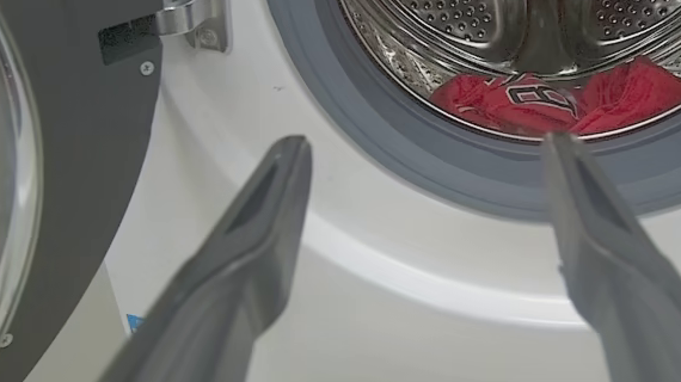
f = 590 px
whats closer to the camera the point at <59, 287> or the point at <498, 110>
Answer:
That's the point at <59, 287>.
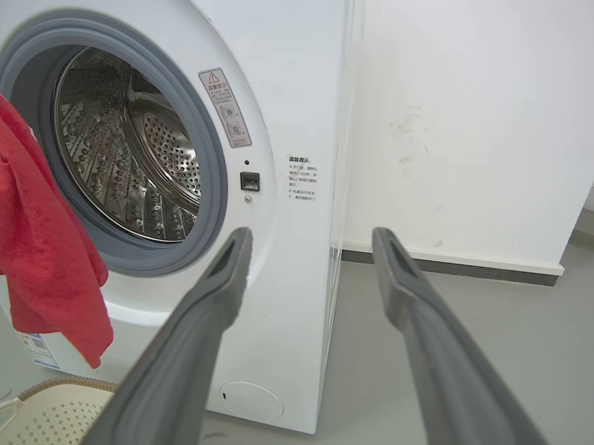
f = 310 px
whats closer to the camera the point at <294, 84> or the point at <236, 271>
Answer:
That's the point at <236, 271>.
